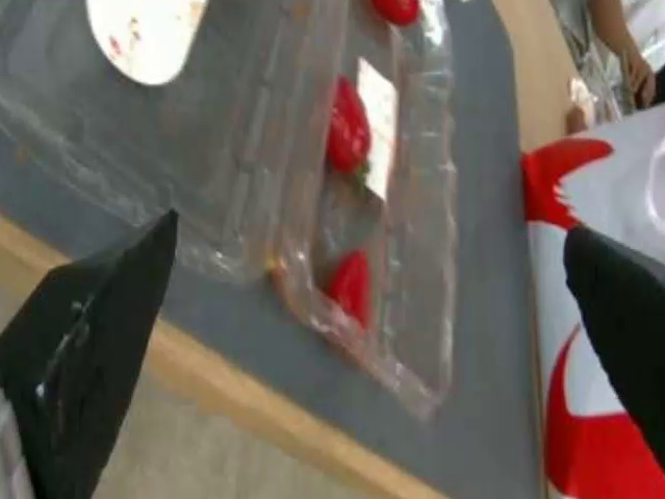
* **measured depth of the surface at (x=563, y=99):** 0.741 metres.
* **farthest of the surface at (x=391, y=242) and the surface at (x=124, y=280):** The surface at (x=391, y=242).
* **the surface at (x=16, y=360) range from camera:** 0.077 metres.
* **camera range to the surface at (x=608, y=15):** 1.809 metres.
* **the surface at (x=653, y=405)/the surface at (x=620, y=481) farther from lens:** The surface at (x=620, y=481).
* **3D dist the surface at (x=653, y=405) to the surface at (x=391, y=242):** 0.172 metres.
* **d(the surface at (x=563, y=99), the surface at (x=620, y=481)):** 0.525 metres.
